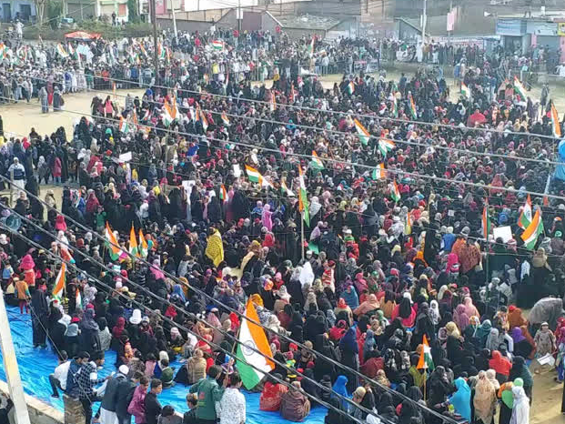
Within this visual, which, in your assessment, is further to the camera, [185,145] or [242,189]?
[185,145]

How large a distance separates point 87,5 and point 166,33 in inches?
237

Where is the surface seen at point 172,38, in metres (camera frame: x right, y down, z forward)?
(-4.62, -7.27, 39.62)

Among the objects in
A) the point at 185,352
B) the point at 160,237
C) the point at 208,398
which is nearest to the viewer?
the point at 208,398

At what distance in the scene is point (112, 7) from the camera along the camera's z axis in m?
47.5

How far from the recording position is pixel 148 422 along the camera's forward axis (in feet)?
31.5

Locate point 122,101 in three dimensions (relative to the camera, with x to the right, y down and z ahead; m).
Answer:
(-5.19, -3.58, 30.63)

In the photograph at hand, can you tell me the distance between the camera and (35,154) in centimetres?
2063

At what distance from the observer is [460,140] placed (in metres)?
20.6

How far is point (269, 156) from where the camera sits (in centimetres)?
1971

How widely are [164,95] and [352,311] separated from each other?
50.7 feet

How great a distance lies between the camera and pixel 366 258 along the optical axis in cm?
1412

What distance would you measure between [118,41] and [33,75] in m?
8.51

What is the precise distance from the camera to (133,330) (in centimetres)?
1161

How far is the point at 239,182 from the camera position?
17463mm

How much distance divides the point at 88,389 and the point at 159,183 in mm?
9219

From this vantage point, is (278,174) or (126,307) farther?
(278,174)

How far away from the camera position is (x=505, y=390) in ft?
32.5

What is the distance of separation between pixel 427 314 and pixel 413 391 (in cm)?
186

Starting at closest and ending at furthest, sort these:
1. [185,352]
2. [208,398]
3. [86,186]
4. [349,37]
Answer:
1. [208,398]
2. [185,352]
3. [86,186]
4. [349,37]

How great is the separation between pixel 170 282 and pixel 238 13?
108 ft

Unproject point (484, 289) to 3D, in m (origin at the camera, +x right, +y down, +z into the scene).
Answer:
(2.80, 1.08, 13.15)

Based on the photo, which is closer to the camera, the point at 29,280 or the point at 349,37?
the point at 29,280
